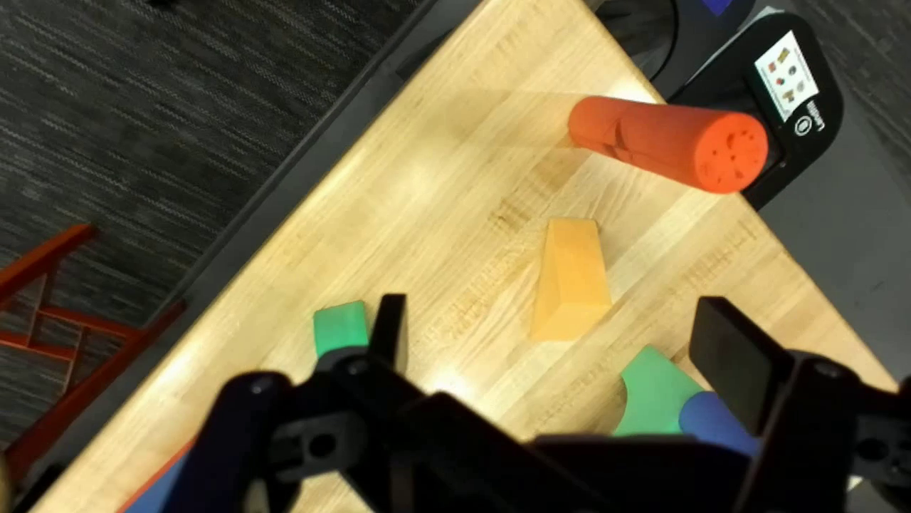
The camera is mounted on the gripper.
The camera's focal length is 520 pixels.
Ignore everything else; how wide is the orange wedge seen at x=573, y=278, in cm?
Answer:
About 5.4 cm across.
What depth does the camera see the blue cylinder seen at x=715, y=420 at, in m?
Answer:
Close to 0.350 m.
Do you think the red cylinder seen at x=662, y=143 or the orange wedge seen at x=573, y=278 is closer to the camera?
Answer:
That would be the red cylinder.
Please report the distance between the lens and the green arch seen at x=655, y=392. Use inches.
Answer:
I'd estimate 16.2 in.
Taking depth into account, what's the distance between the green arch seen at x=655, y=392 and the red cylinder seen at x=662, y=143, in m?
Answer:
0.230 m
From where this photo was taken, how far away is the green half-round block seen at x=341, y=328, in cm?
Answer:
That's 36.8 cm.
